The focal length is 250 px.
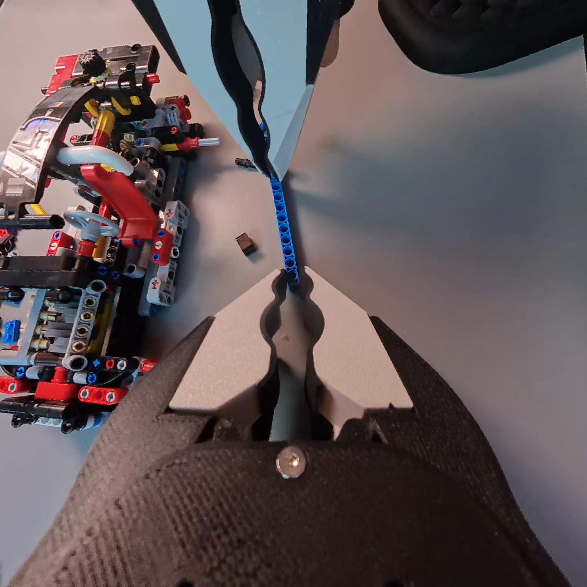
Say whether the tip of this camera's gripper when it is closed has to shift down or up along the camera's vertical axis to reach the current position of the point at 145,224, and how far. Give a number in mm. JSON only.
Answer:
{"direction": "up", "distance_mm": 29}

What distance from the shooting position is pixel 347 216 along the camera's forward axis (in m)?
0.161

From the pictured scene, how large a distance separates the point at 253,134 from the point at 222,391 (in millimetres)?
136

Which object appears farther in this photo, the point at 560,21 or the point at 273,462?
the point at 560,21

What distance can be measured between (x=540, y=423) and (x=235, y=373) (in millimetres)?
148

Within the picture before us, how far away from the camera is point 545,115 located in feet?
0.506

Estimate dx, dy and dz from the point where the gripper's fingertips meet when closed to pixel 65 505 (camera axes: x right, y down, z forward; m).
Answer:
(-0.044, 0.055, -0.105)

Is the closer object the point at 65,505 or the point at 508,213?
the point at 65,505

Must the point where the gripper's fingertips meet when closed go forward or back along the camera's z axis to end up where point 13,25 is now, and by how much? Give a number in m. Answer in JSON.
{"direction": "forward", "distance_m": 0.131}

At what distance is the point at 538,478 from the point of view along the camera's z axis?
0.113 metres

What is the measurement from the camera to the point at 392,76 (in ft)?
0.594

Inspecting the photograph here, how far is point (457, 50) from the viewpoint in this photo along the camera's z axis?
0.161m

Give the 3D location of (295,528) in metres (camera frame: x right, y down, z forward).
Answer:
(0.000, 0.040, 0.042)

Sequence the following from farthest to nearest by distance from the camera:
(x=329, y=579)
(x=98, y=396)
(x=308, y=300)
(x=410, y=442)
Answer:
1. (x=98, y=396)
2. (x=308, y=300)
3. (x=410, y=442)
4. (x=329, y=579)

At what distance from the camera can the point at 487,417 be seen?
0.400 ft

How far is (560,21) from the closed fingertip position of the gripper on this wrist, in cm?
22.7

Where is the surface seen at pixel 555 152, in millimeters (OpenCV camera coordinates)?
(157, -85, 148)

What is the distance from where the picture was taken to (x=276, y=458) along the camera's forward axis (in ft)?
0.166

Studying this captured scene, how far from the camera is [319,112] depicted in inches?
7.25

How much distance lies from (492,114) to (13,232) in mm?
370

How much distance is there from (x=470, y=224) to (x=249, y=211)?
14.0 cm

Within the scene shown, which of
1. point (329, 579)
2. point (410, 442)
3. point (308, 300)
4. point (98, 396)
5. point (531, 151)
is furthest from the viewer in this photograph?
point (531, 151)

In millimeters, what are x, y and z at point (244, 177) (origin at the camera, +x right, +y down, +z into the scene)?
(-36, -86, 181)

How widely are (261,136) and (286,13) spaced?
0.061m

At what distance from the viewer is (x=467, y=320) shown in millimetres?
134

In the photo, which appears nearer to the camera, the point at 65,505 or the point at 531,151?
the point at 65,505

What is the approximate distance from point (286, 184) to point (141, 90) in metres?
0.105
